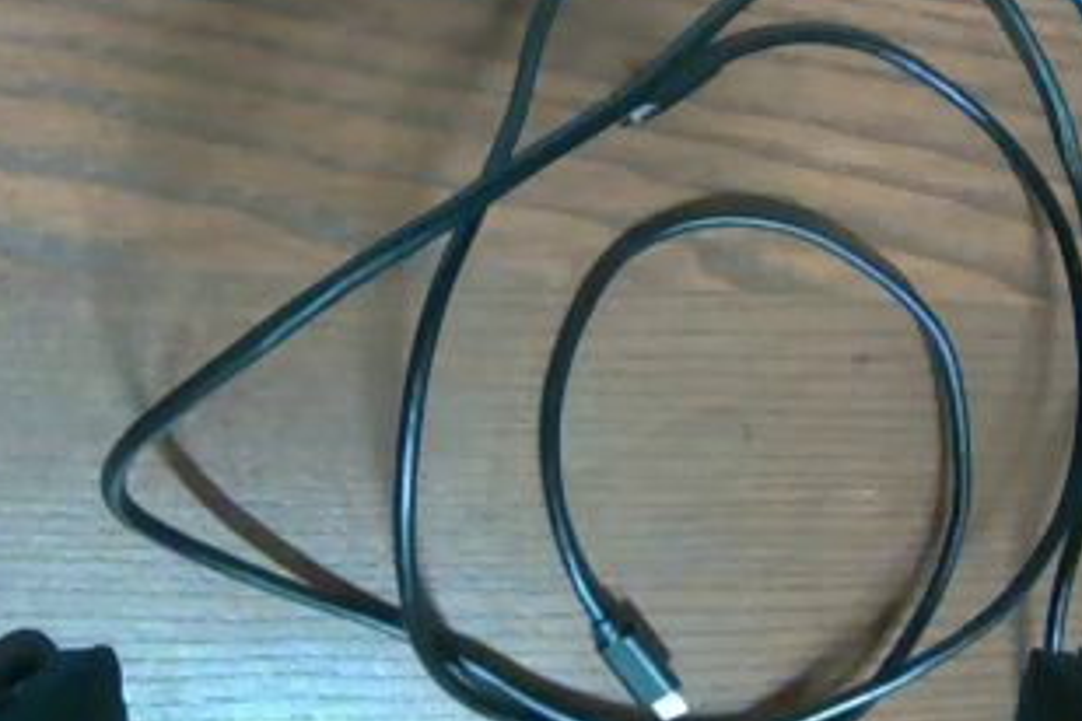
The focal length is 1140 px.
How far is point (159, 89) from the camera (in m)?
0.259
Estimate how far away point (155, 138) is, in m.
0.258
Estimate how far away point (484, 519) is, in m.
0.275
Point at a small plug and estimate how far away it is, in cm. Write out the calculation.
Position in the image: (628, 645)
Opposite edges: (613, 622), (675, 715)
Span in the image = sqrt((675 - 613)**2 + (715 - 622)**2) = 112 px
Physical span ~ 2.8 cm
Distance = focal length * physical span / span in the image = 1140 * 2.8 / 112 = 28.5 cm
